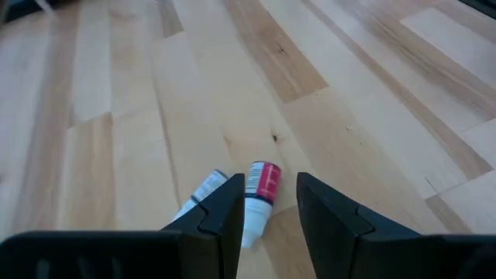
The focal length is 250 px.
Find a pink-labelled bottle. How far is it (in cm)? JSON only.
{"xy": [264, 177], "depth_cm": 14.3}
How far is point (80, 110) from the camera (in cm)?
23.8
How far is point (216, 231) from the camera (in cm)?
6.0
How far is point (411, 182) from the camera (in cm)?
14.2
